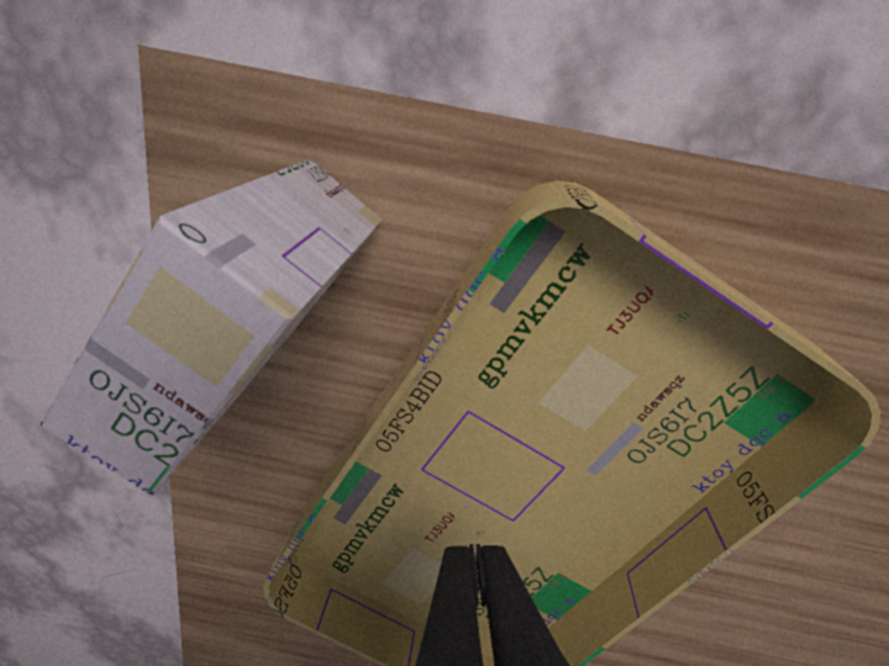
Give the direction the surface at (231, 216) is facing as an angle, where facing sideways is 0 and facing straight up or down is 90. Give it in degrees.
0°.
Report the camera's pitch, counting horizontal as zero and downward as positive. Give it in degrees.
64°.
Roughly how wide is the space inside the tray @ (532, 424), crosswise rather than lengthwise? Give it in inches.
4.4 inches.
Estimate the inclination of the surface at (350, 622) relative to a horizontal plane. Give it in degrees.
90°.
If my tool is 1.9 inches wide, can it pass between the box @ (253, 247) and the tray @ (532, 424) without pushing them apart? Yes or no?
No.
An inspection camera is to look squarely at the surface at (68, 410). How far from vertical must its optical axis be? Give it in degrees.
0°.
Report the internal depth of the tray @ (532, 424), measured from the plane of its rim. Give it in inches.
0.9 inches.
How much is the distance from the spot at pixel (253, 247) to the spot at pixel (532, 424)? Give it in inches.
4.5 inches.
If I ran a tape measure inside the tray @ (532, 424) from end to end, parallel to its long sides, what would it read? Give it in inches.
7.2 inches.
